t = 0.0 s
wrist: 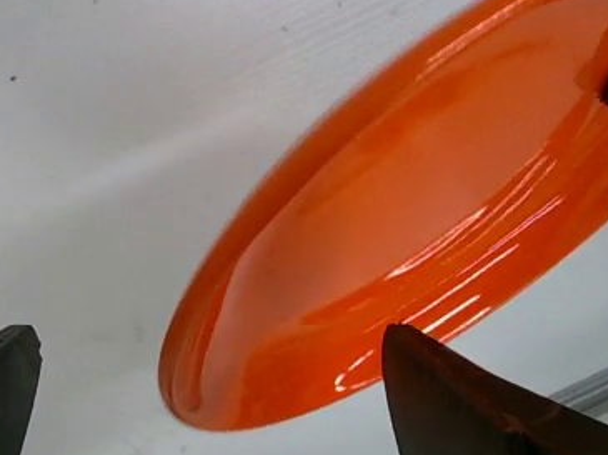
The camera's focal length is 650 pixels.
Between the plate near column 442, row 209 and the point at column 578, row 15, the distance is 2.3 in.
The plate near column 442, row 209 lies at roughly 7.0 in from the camera.
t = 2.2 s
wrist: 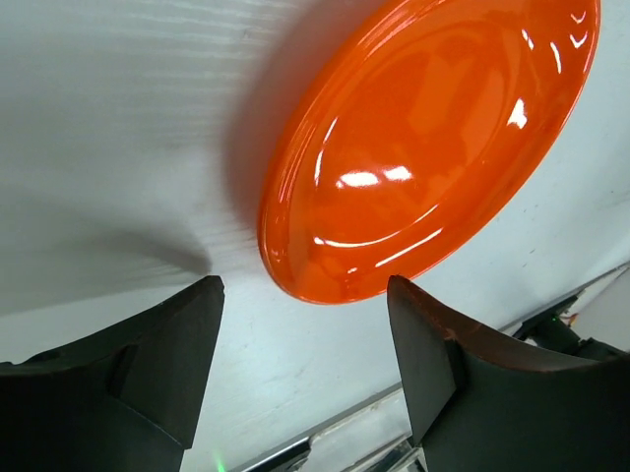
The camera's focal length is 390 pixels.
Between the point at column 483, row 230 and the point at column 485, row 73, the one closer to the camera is the point at column 485, row 73.
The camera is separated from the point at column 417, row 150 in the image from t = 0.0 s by 6.0 in.
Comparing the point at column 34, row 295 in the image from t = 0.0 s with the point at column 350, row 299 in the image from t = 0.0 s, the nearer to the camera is the point at column 350, row 299 in the image from t = 0.0 s.
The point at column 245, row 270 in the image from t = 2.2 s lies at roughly 6.3 in from the camera.
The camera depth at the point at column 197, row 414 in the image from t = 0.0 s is 6.1 in.
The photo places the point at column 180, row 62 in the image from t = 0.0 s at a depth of 12.7 in.
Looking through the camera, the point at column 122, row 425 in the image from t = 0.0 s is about 14.3 in away.
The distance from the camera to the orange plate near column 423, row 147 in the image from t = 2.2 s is 6.2 in.
